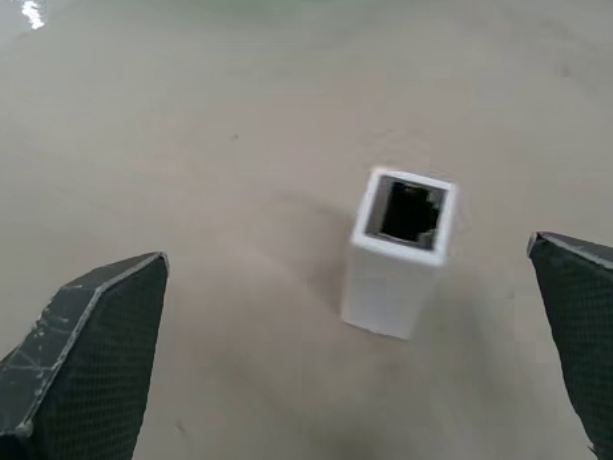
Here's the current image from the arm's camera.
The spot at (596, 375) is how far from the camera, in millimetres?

about 79mm

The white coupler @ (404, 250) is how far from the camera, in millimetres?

about 96mm

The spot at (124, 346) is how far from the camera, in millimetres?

about 78mm

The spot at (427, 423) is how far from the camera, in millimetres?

about 107mm

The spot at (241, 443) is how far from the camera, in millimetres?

about 103mm

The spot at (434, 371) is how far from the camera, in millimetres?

about 113mm

